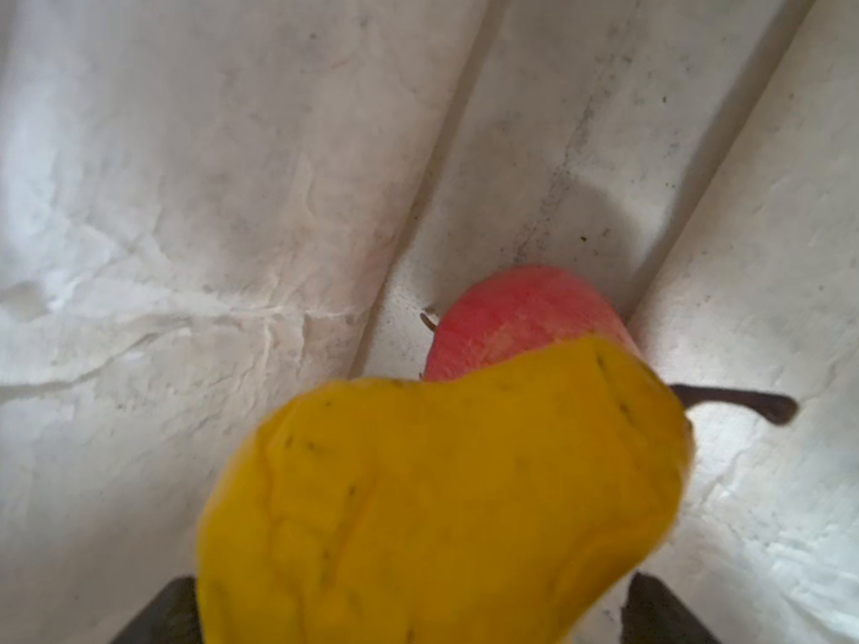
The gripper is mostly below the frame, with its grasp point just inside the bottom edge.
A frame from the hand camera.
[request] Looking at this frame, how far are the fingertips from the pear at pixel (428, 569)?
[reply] That's about 0.018 meters.
